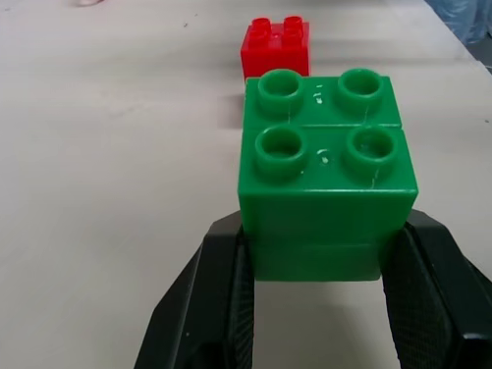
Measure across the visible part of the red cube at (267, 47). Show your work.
Real size ≈ 3.2 cm
Edges: (240, 49), (308, 45)
Apparent size = √((308 − 240)² + (49 − 45)²) = 68 px
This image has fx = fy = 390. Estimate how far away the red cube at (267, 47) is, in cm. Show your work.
Depth = focal length × real size ÷ apparent size = 390 × 3.2 ÷ 68 = 18.4 cm
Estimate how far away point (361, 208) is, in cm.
7.4
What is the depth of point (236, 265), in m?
0.073
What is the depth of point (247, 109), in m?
0.086
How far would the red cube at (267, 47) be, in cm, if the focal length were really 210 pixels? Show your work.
Depth = focal length × real size ÷ apparent size = 210 × 3.2 ÷ 68 = 9.9 cm
